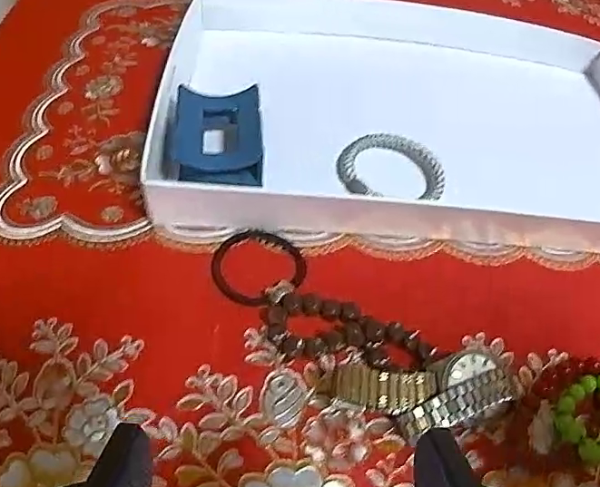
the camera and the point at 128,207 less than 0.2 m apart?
nope
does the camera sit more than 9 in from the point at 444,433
nope
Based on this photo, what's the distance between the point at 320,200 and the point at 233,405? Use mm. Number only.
104
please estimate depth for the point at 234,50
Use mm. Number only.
394
